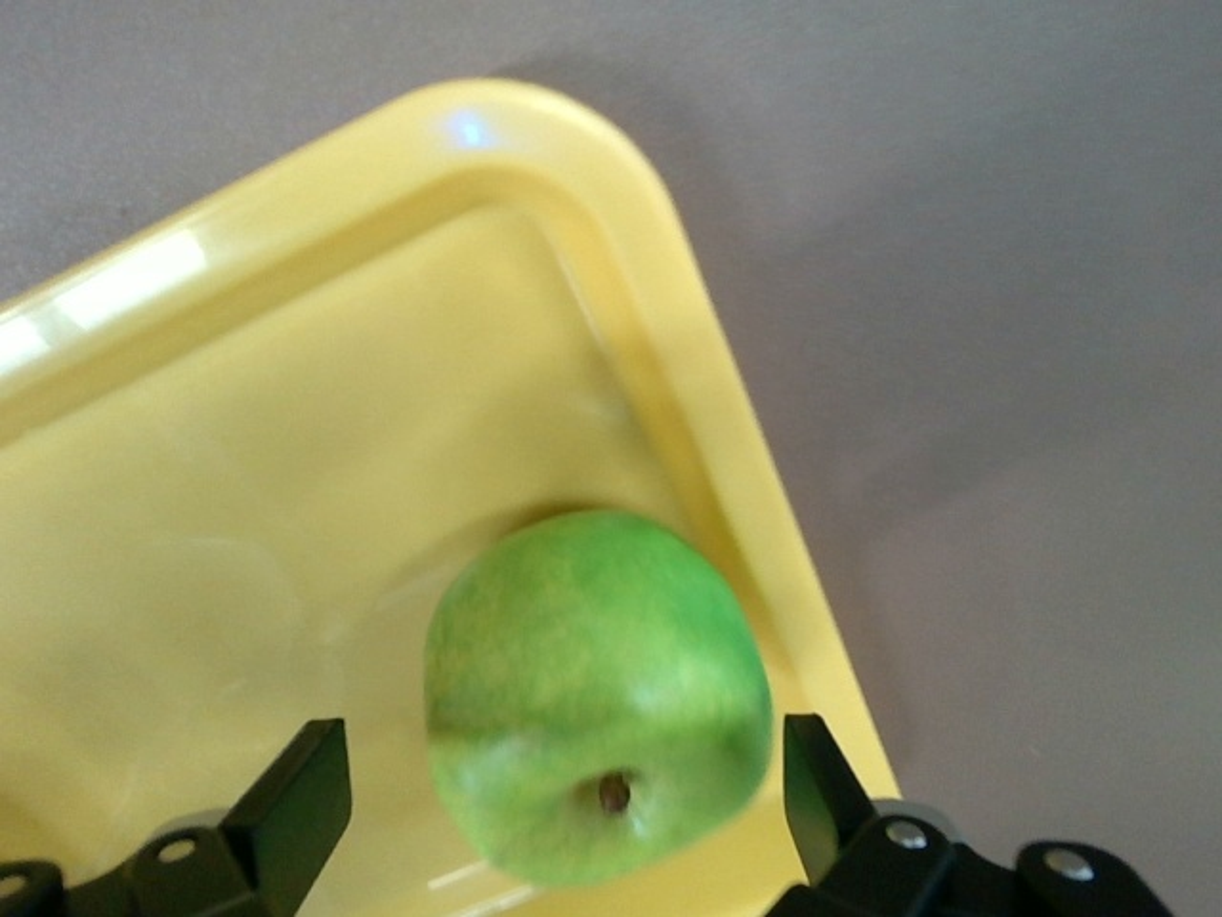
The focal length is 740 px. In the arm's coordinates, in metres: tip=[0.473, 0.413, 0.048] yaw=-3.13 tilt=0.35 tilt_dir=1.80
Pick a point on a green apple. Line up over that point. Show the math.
Green apple: at (594, 692)
Going straight down, the gripper lands at: (566, 730)
Offset right in the image ≈ 0.006 m
Offset up in the image ≈ 0.022 m
Image right, in the arm's axes = (cos(yaw), sin(yaw)) = (cos(-3.13), sin(-3.13)) = (-1.000, -0.012)
Image up, in the arm's axes = (-sin(yaw), cos(yaw)) = (0.012, -1.000)
Move = offset right · image right + offset up · image up = 0.006 · (-1.000, -0.012) + 0.022 · (0.012, -1.000) = (-0.006, -0.022) m
New position = tip + move = (0.473, 0.413) + (-0.006, -0.022) = (0.467, 0.391) m
Length of the move = √((-0.006)² + (-0.022)²) = 0.023 m
Already lined up (within 0.02 m)? 0.023 ≥ 0.02, so no
